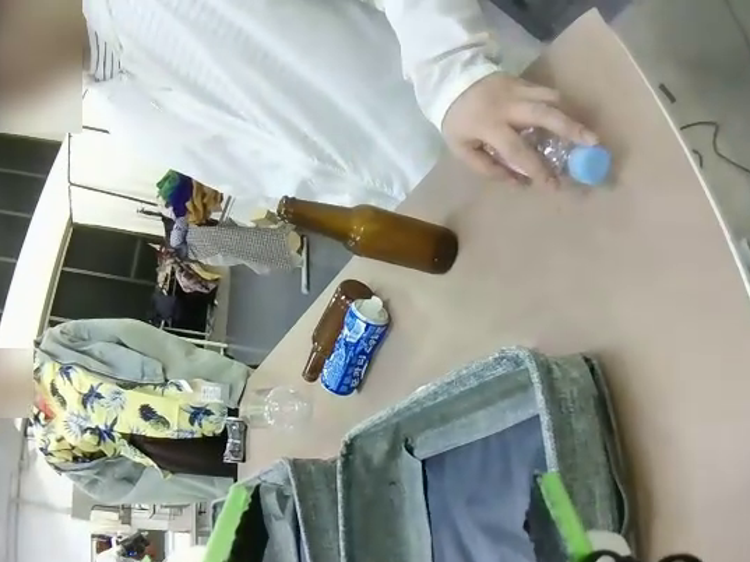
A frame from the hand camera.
At full length, the blue can measures close to 138 mm.
A grasp on the brown bottle at (377,234) requires a jaw opening of about 51 mm.
To grasp the blue can, the gripper must open about 49 mm.
Of the blue can and the brown bottle at (377,234), the one farther from the camera is the blue can.
